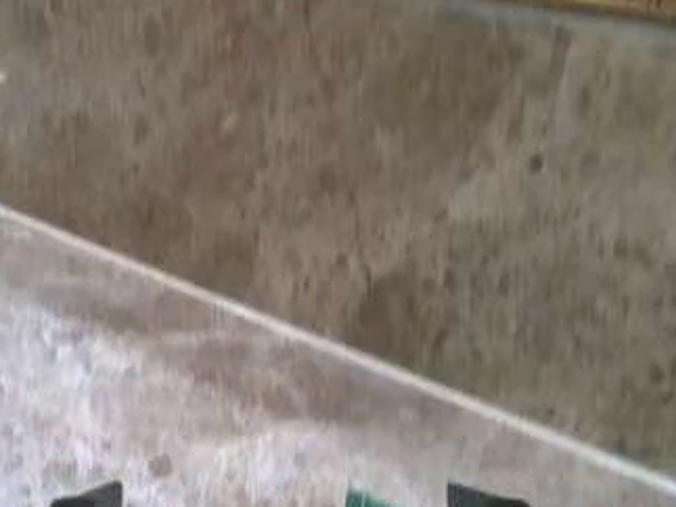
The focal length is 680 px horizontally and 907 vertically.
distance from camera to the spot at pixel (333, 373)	303 mm
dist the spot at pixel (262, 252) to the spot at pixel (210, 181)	36 mm
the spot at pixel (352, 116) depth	286 mm
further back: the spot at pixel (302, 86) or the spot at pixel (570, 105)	the spot at pixel (302, 86)
